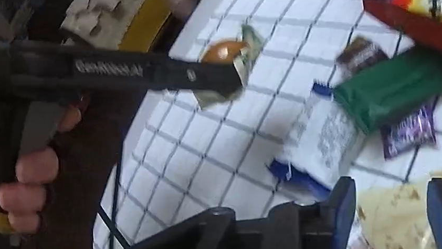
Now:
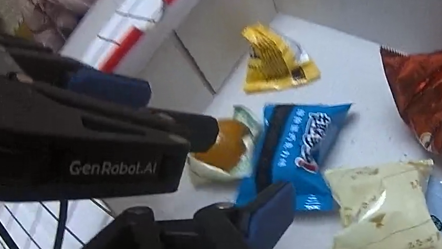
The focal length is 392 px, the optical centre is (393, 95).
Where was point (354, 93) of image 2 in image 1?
out of view
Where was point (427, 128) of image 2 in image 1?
out of view
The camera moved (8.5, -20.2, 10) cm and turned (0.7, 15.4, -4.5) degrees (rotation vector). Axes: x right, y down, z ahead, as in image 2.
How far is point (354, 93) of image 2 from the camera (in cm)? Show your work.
Match in image 1: out of view, so can't triangulate
Estimated depth ≈ 30.0 cm
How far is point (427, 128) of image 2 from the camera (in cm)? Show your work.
Match in image 1: out of view, so can't triangulate
Estimated depth ≈ 24.0 cm
